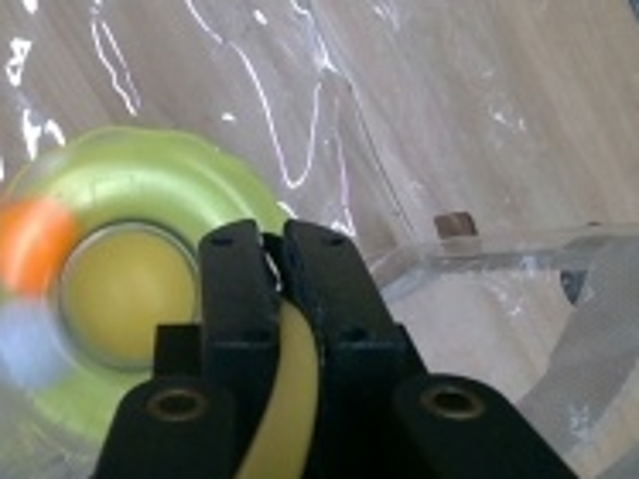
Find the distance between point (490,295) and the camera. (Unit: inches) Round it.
approximately 15in

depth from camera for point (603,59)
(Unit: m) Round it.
approximately 0.40m

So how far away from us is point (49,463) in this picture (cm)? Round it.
approximately 31cm

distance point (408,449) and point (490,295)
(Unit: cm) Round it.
approximately 32cm

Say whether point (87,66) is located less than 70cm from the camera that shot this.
yes

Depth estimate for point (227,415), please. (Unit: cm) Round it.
approximately 7cm

